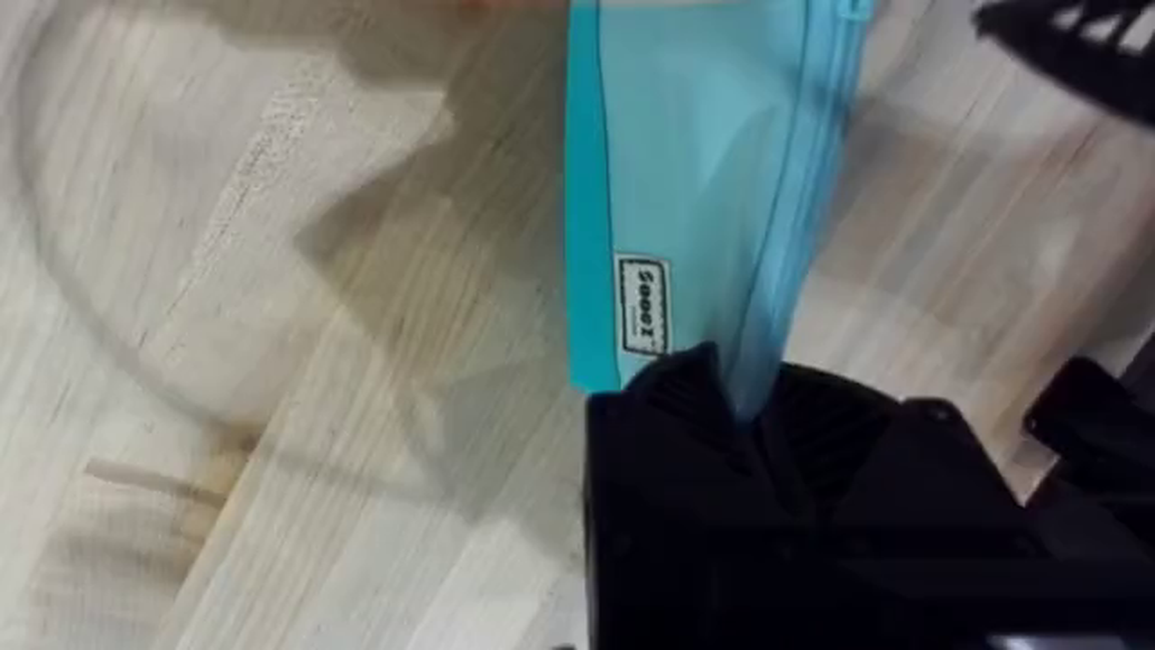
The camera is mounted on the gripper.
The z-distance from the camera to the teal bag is 18.3 cm.
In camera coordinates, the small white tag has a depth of 21.0 cm.
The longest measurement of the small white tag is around 3.2 cm.
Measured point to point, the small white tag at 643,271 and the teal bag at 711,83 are 5.9 cm apart.
